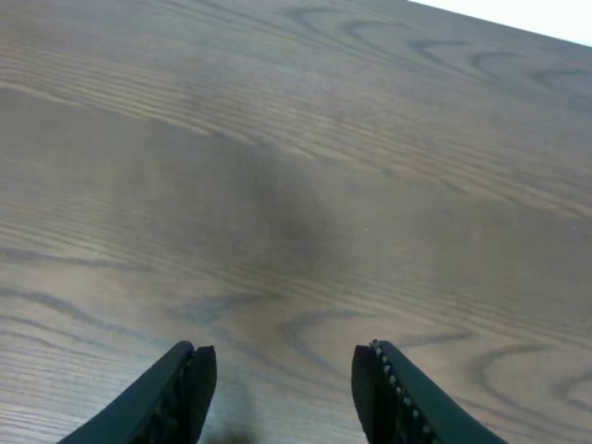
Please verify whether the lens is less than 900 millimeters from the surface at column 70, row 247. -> Yes
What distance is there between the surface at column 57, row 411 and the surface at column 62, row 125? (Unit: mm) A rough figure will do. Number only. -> 315
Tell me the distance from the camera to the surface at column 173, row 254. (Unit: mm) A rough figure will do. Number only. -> 427
